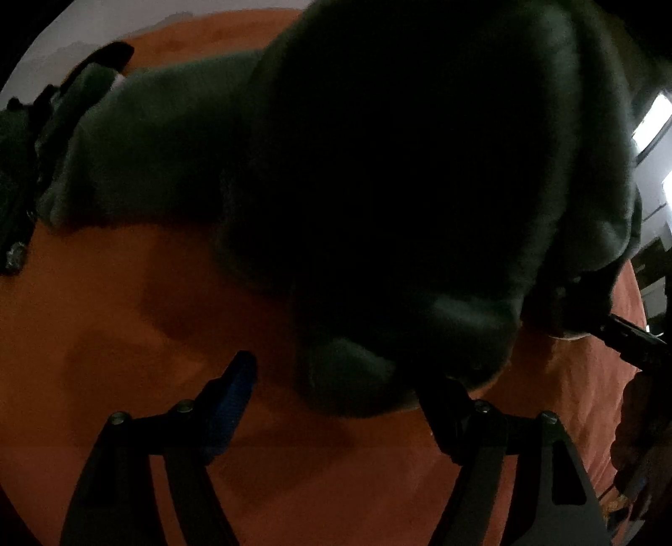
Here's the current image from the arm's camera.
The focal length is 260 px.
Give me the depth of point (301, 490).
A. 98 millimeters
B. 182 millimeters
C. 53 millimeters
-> A
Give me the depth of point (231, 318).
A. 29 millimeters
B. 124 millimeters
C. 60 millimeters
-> B
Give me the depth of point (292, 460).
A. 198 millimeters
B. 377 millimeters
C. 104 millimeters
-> C
